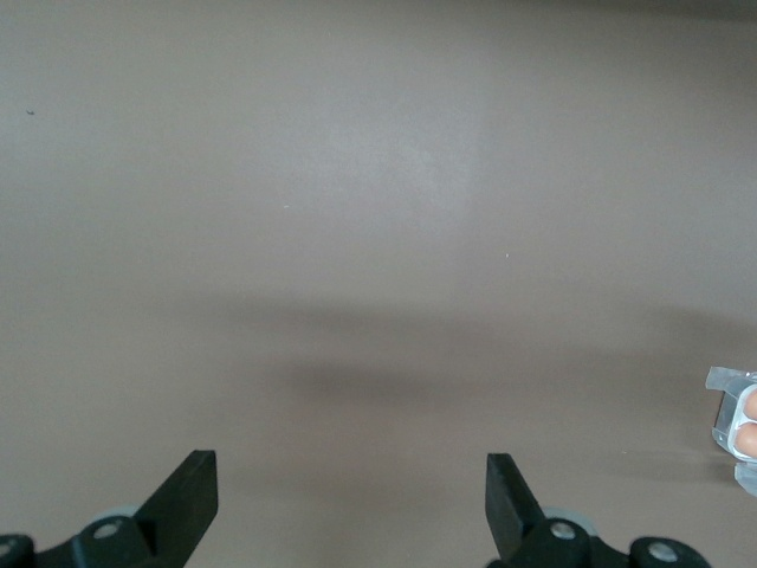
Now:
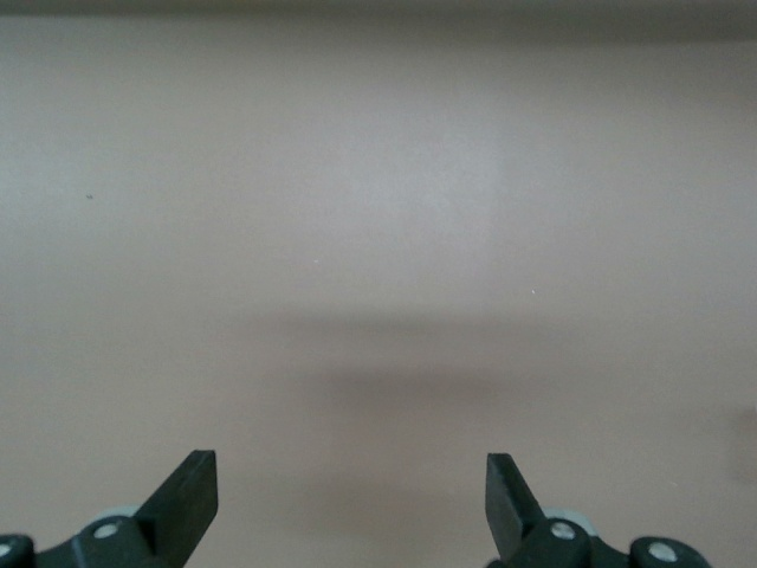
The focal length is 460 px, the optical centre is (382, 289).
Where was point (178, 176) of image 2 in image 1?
[136, 100]
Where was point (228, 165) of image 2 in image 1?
[195, 92]
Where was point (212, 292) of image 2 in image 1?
[168, 231]
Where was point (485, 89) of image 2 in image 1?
[476, 40]
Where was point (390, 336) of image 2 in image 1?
[358, 291]
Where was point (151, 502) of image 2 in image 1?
on the gripper
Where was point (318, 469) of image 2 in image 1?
[273, 425]
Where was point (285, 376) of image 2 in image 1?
[244, 327]
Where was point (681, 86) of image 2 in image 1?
[666, 60]
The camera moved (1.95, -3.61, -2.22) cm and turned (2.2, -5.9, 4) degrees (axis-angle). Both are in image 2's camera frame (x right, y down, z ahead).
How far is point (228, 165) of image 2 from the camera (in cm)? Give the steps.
Match in image 1: (195, 92)
Lens distortion: small
With the camera's turn undone = (195, 92) rotated by (-2.2, 5.9, -4) degrees = (239, 130)
Shift in y = 130 - 165 = -35 px
Pixels from centre = 130 - 289 = -159 px
Depth = (focal length * move down - pixels from centre * move ahead) / shift = (460 * (-3.61) - (-159) * (-2.22)) / (-35) = (-1660.6 - 352.98) / (-35) = -2013.58 / (-35) = 57.5 cm
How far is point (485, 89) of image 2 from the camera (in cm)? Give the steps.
Match in image 1: (476, 40)
Lens distortion: small
With the camera's turn undone = (476, 40) rotated by (-2.2, 5.9, -4) degrees = (507, 49)
Shift in y = 49 - 89 = -40 px
Pixels from centre = 49 - 289 = -240 px
Depth = (focal length * move down - pixels from centre * move ahead) / shift = (460 * (-3.61) - (-240) * (-2.22)) / (-40) = (-1660.6 - 532.8) / (-40) = -2193.4 / (-40) = 54.8 cm
